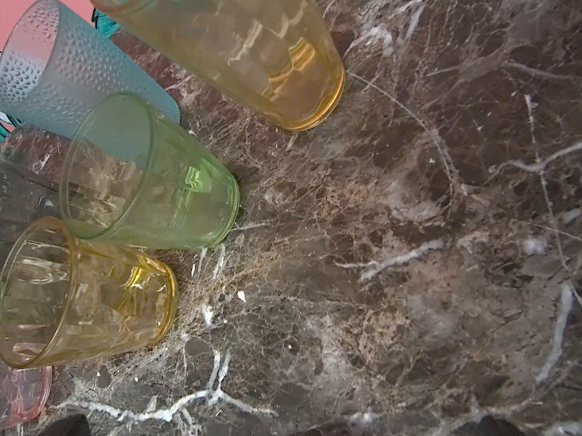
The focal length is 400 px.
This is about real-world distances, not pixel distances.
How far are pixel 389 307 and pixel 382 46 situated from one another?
0.15 meters

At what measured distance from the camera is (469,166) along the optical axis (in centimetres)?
21.1

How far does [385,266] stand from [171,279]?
160mm

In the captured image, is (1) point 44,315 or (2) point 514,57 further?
(1) point 44,315

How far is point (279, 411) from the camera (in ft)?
0.76

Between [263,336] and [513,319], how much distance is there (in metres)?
0.14

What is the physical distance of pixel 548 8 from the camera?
0.21 meters

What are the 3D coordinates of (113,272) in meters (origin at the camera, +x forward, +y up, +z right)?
(0.240, -0.031, -0.109)

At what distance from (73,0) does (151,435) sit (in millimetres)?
408

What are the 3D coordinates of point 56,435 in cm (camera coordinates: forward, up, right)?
(8.4, -4.4, -5.1)

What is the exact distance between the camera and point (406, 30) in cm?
24.8

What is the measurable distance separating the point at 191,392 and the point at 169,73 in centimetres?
26.1

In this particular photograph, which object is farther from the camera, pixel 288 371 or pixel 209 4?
pixel 288 371

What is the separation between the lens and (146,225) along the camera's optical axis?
8.56 inches

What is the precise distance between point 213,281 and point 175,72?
19.4cm

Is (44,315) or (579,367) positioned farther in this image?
(44,315)

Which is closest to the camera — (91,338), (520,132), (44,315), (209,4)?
(209,4)

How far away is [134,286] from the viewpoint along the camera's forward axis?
0.25 m

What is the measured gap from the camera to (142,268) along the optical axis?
266mm

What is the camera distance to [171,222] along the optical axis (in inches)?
9.00

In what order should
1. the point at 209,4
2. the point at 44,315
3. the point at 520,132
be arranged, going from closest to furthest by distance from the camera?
the point at 209,4 < the point at 520,132 < the point at 44,315

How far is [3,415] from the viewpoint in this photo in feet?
1.04

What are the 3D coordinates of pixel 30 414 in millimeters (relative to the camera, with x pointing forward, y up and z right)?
(343, -163, -231)
